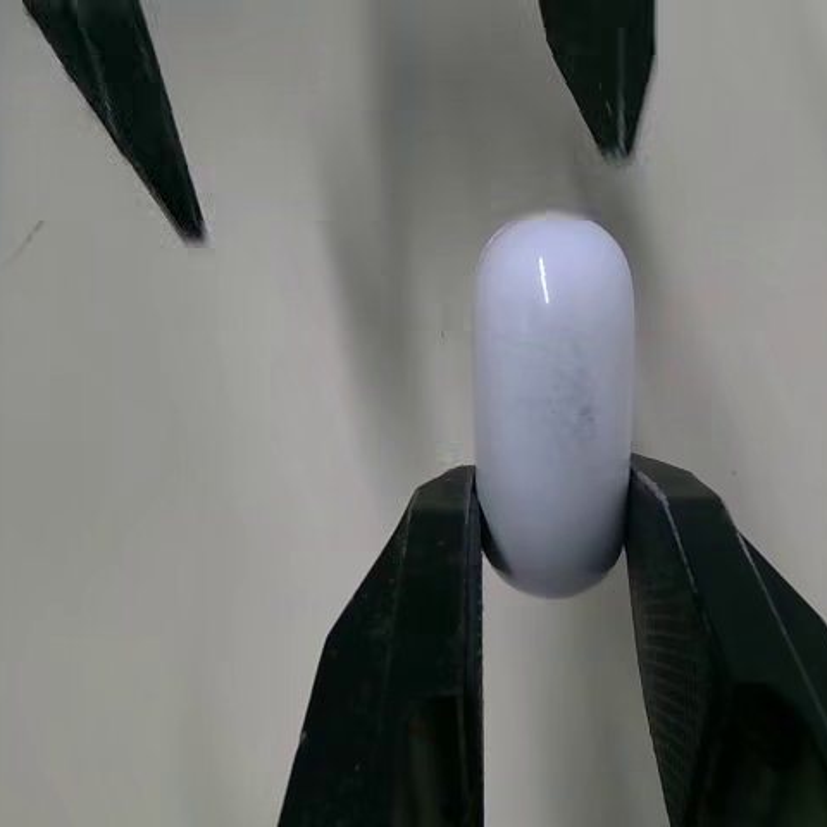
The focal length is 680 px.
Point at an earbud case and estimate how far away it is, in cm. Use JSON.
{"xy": [553, 397], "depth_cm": 7.7}
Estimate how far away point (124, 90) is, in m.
0.094
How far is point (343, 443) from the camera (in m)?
0.184
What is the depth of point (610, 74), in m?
0.096
